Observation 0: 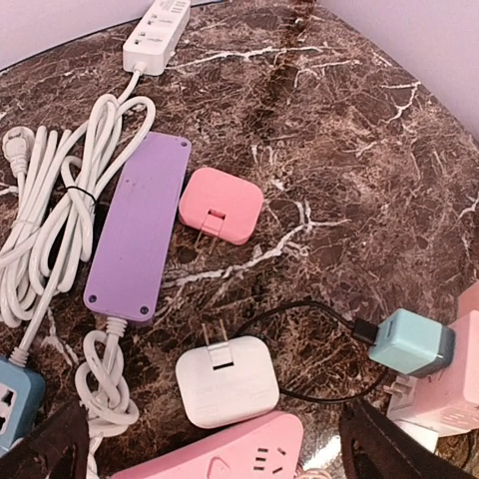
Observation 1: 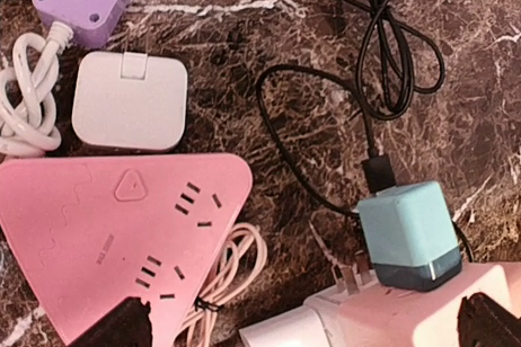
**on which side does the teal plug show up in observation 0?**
right

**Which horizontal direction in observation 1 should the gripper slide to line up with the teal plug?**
right

